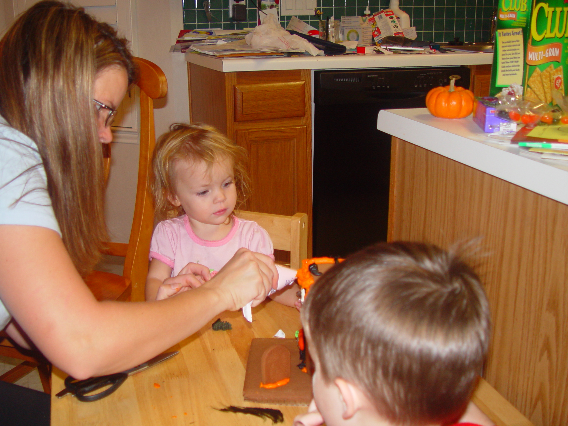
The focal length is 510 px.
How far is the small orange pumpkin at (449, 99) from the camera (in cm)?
110.6
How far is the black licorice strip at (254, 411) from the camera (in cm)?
69.0
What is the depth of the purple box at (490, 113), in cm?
93.0
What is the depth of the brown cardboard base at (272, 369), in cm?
71.7
